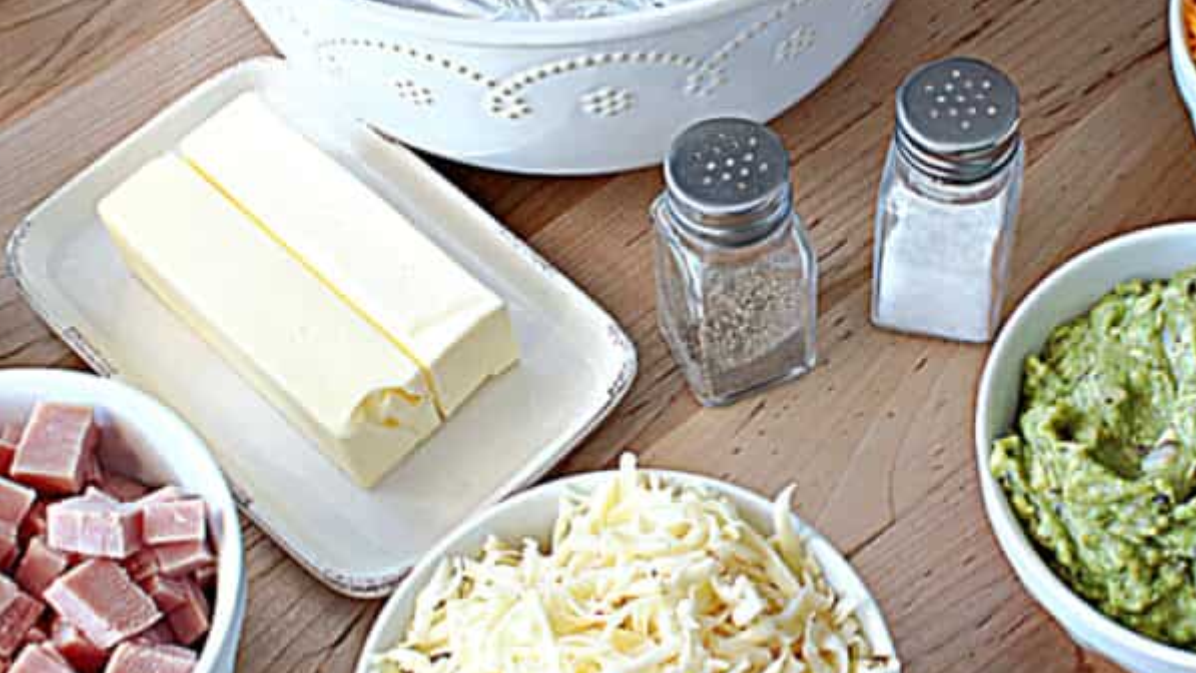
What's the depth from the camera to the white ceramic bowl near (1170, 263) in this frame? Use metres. 0.813 metres
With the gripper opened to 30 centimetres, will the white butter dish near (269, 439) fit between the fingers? yes
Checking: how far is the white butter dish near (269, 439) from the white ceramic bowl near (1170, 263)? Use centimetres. 26.8 centimetres
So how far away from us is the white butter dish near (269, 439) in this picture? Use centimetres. 81.2 centimetres
